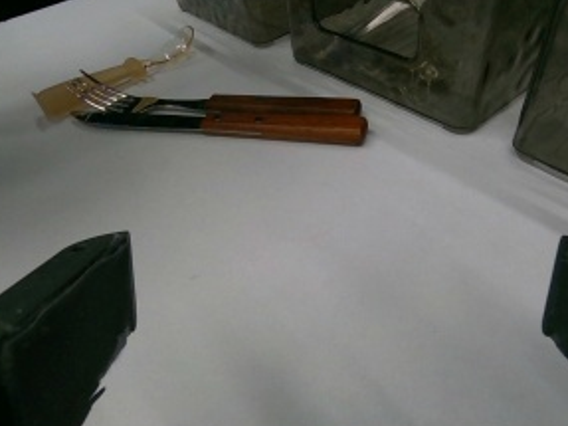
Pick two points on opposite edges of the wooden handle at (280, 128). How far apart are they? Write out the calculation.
True size ≈ 9.8 cm
Endpoints: (200, 127), (365, 130)
Size in pixels = √((365 − 200)² + (130 − 127)²) = 165 px
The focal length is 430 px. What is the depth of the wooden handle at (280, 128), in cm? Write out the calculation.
Distance = focal length × true size / size in pixels = 430 × 9.8 / 165 = 25.5 cm
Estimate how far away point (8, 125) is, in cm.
30.4
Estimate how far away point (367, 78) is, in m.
0.260
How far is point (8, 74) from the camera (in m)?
0.369
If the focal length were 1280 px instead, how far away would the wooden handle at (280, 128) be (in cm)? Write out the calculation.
Distance = focal length × true size / size in pixels = 1280 × 9.8 / 165 = 76.0 cm
